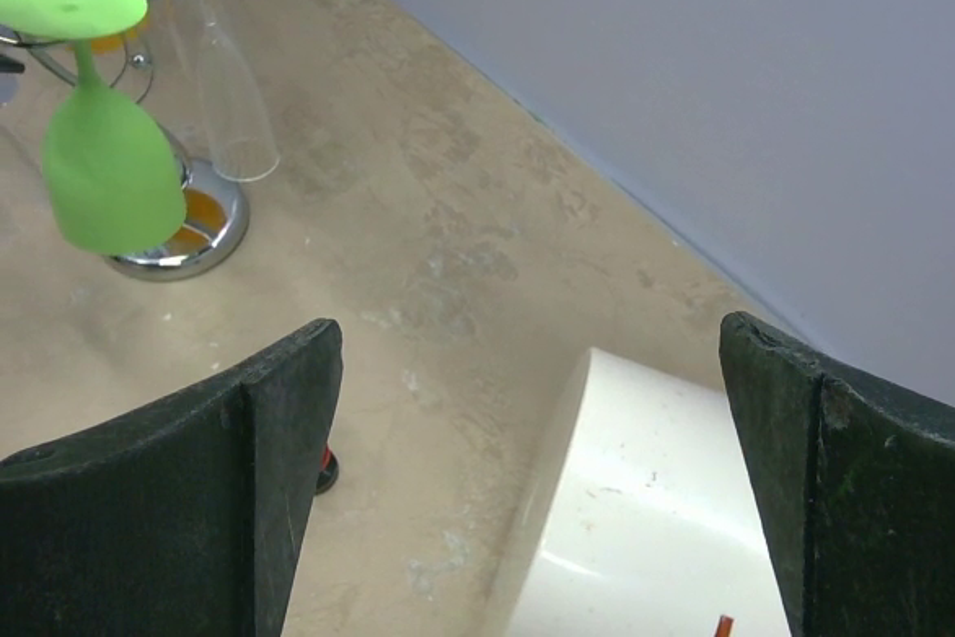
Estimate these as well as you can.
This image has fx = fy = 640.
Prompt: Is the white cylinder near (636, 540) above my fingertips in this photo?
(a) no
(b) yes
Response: a

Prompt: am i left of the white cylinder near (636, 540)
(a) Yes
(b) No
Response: a

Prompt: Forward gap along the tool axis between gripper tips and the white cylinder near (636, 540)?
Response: 14 mm.

